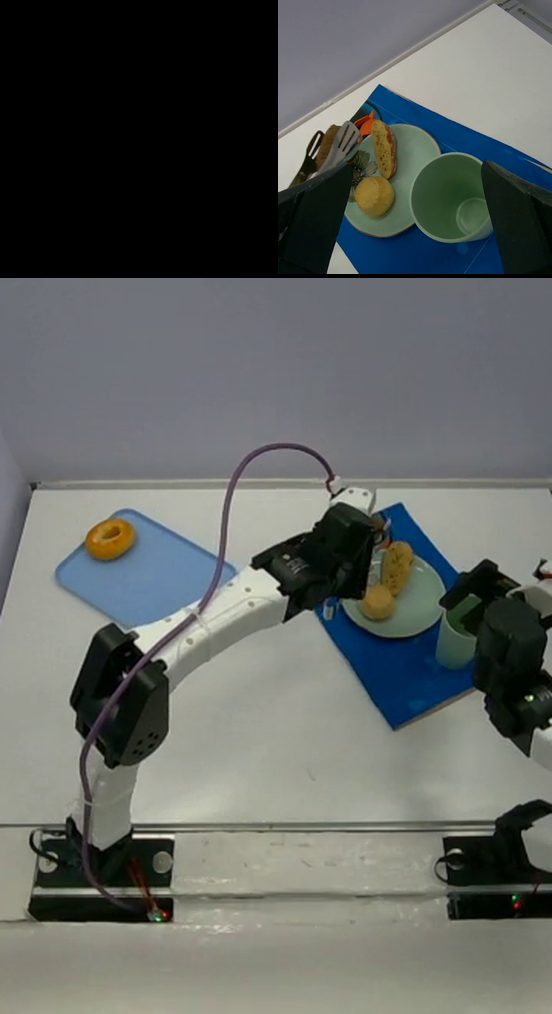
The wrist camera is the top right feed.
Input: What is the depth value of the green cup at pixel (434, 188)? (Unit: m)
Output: about 0.261 metres
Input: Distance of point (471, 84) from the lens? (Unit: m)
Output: about 0.426 metres
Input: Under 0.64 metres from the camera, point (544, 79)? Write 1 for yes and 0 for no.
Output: 1
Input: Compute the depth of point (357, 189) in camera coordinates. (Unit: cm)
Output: about 36.8 centimetres
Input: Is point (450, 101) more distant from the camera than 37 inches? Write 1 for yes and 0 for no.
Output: 0
